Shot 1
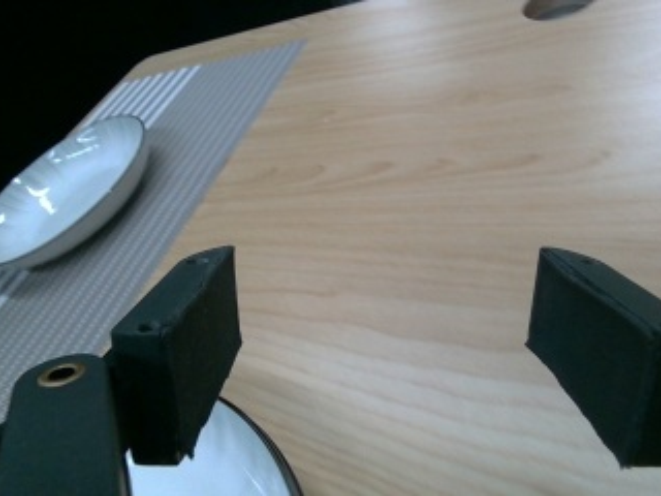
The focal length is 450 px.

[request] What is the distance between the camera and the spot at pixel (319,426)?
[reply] Around 19.1 centimetres
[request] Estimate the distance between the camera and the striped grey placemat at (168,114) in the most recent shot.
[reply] Around 47.4 centimetres
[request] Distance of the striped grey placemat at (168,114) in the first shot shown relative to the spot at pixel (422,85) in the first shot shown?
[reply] Around 28.2 centimetres
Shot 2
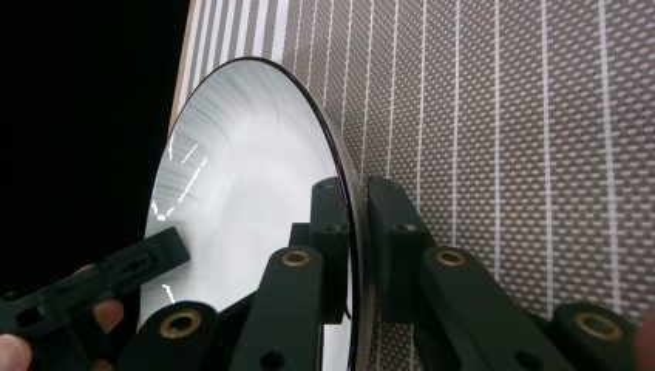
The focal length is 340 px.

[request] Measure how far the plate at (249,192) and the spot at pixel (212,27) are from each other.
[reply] Around 17.1 centimetres
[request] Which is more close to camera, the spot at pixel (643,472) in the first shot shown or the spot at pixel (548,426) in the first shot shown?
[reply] The spot at pixel (643,472) in the first shot shown
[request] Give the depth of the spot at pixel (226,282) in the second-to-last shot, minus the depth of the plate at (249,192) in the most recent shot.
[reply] -8.2 centimetres
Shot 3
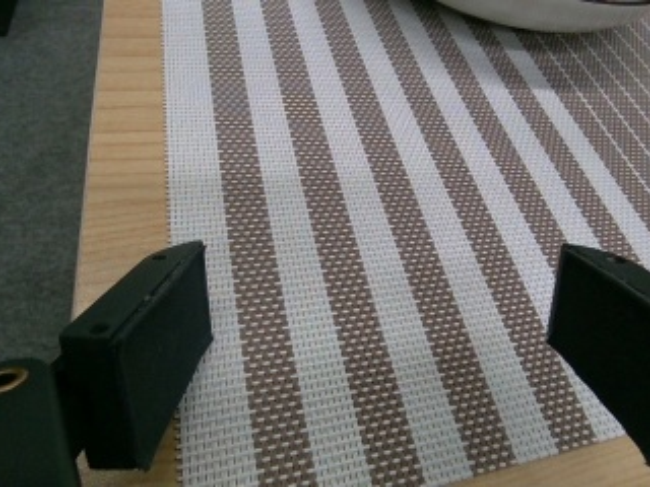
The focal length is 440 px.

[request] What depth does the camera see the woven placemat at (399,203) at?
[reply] Around 13.1 centimetres
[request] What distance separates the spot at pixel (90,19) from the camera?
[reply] Around 113.0 centimetres
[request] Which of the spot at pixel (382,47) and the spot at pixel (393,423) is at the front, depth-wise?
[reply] The spot at pixel (393,423)
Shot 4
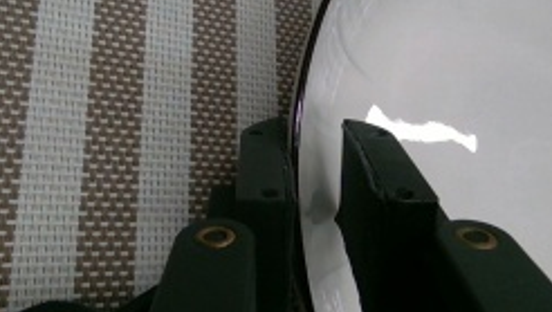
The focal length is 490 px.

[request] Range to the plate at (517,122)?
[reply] Around 15.0 centimetres
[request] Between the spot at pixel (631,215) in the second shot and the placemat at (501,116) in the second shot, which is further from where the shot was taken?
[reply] The placemat at (501,116) in the second shot
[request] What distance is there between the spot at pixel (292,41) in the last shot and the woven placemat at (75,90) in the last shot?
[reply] Around 5.7 centimetres
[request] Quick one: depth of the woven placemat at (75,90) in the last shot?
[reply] Around 10.1 centimetres
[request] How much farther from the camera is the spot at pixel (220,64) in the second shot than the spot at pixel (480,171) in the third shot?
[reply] 10.4 centimetres
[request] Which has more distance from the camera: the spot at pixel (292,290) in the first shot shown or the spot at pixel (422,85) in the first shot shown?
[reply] The spot at pixel (422,85) in the first shot shown
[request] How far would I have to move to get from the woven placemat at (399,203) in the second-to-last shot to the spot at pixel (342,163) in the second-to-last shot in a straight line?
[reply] Around 2.2 centimetres
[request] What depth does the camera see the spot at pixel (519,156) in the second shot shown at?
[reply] Around 9.5 centimetres
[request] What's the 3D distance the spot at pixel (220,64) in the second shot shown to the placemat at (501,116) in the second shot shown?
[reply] Around 21.0 centimetres
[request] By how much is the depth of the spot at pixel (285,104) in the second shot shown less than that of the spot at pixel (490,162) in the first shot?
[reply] 10.2 centimetres
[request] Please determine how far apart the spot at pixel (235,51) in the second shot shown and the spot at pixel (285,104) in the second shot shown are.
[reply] Around 11.7 centimetres
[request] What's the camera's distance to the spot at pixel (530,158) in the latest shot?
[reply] Around 15.0 centimetres
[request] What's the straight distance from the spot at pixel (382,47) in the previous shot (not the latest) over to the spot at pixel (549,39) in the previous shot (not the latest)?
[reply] Around 8.6 centimetres
